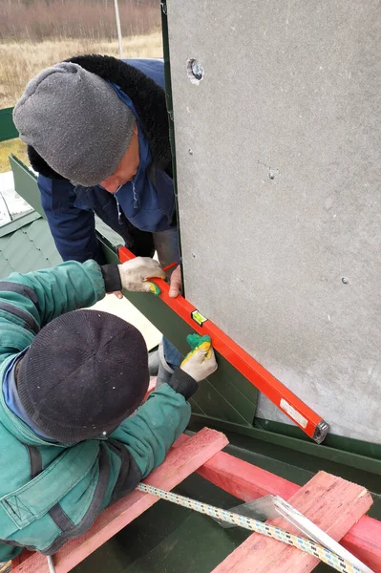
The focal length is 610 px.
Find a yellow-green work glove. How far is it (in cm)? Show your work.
Pixel: (200, 358)
Opposite edges: (199, 381), (200, 335)
Apparent span = √((200 − 199)² + (381 − 335)²) = 46 px
True span ≈ 10.7 cm
Depth = focal length × true span / apparent span = 610 × 10.7 / 46 = 141.9 cm
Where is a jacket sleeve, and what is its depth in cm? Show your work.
Pixel: (148, 435)
Opposite edges: (103, 506), (188, 376)
Apparent span = √((188 − 103)² + (506 − 376)²) = 155 px
True span ≈ 32.5 cm
Depth = focal length × true span / apparent span = 610 × 32.5 / 155 = 127.9 cm
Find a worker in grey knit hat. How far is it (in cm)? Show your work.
Pixel: (105, 159)
Opposite edges: (74, 58), (168, 376)
Apparent span = √((168 − 74)² + (376 − 58)²) = 332 px
True span ≈ 68.2 cm
Depth = focal length × true span / apparent span = 610 × 68.2 / 332 = 125.3 cm
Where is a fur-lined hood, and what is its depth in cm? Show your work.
Pixel: (142, 105)
Opposite edges: (28, 147), (165, 105)
Apparent span = √((165 − 28)² + (147 − 105)²) = 143 px
True span ≈ 29.2 cm
Depth = focal length × true span / apparent span = 610 × 29.2 / 143 = 124.6 cm
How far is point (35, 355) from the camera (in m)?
1.044
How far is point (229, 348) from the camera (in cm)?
133.2
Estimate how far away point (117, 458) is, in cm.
120.3
